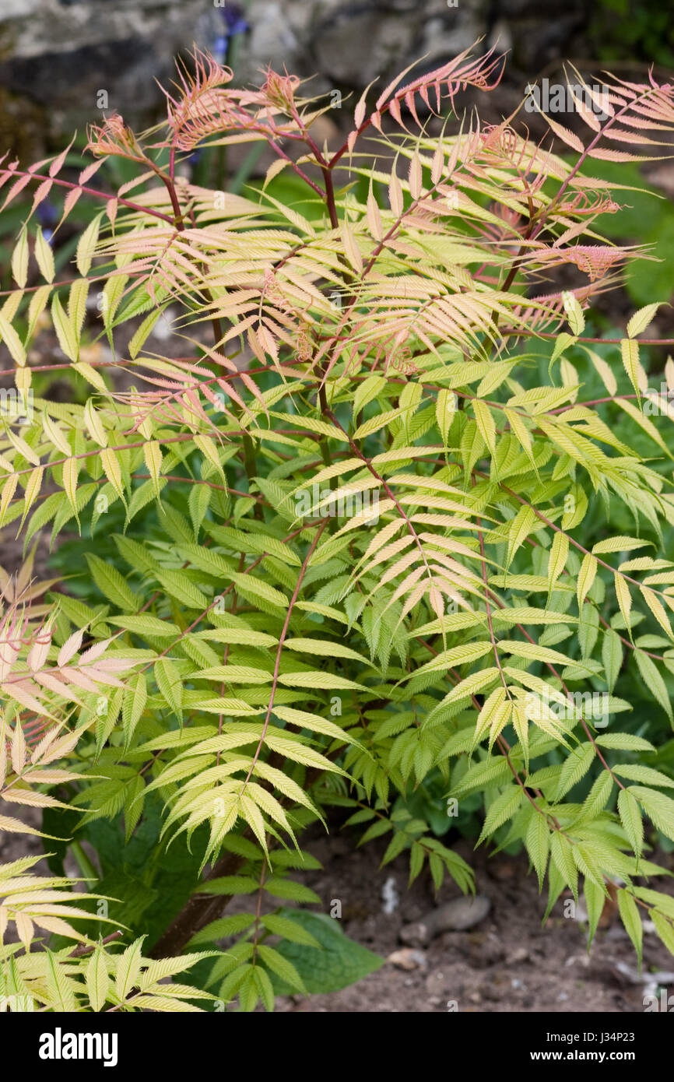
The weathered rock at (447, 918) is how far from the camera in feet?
Depth: 4.0 feet.

